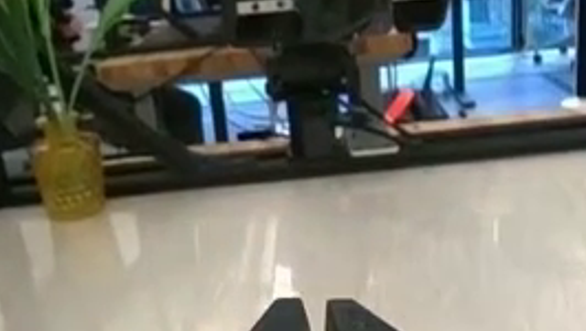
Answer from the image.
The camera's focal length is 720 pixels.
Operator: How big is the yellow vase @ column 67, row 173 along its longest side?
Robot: Estimated 4.4 in.
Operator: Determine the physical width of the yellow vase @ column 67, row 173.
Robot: Around 2.7 in across.
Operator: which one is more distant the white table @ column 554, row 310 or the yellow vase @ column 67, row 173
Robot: The yellow vase is the farther one.
